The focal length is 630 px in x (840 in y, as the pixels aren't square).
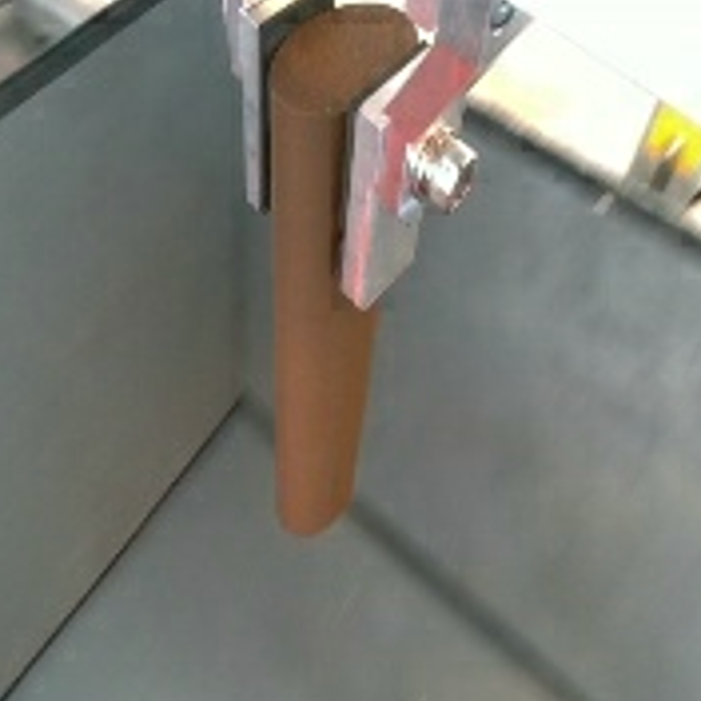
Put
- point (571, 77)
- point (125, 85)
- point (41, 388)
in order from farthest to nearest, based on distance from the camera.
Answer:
point (571, 77) → point (125, 85) → point (41, 388)

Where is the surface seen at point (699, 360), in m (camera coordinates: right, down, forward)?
(0.190, 0.004, 0.360)

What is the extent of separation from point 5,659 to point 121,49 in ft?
0.981

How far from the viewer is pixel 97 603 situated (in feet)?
1.269

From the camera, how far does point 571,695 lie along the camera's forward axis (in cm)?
38.7

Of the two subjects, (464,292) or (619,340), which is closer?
(619,340)

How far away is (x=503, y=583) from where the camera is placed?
0.398m

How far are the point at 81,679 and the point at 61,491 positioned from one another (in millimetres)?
86

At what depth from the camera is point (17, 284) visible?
356 millimetres

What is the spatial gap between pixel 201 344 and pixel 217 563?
0.383ft

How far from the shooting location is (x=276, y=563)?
0.413m

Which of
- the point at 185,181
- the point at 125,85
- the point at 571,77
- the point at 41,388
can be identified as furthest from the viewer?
the point at 571,77

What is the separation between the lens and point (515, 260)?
39.6cm

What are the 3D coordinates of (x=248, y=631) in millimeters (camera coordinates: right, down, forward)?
(-64, 133, 390)

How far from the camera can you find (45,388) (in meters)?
0.367

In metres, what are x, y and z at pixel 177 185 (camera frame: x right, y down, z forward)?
(-0.122, -0.087, 0.428)

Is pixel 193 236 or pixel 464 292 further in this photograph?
pixel 193 236

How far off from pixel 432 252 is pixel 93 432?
0.236 metres

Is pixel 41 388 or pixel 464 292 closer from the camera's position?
pixel 41 388

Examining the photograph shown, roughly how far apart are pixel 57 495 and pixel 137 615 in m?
0.076

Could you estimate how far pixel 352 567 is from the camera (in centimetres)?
41.7

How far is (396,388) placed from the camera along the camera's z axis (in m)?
0.423

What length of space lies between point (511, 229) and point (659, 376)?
104 millimetres
